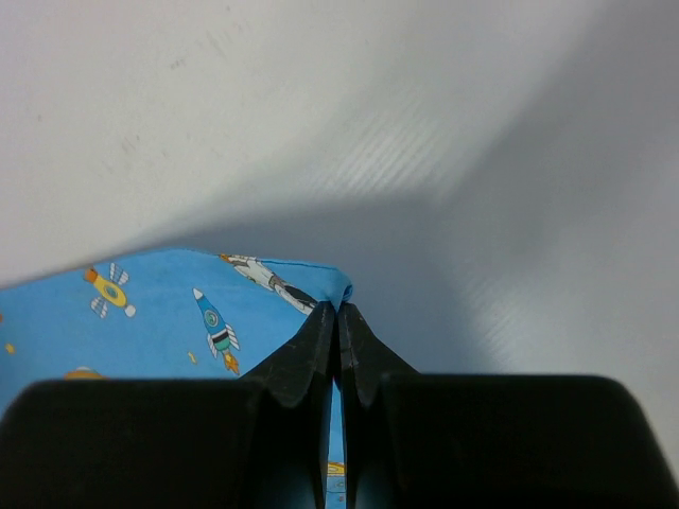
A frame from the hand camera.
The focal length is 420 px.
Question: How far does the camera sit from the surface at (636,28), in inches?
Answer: ~6.9 in

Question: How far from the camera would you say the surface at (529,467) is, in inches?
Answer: ~1.1 in

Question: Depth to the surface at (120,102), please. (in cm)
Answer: ~26.3 cm

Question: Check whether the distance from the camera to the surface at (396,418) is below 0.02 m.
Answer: No

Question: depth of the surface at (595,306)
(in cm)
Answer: ~21.0 cm

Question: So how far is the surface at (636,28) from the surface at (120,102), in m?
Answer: ~0.278 m

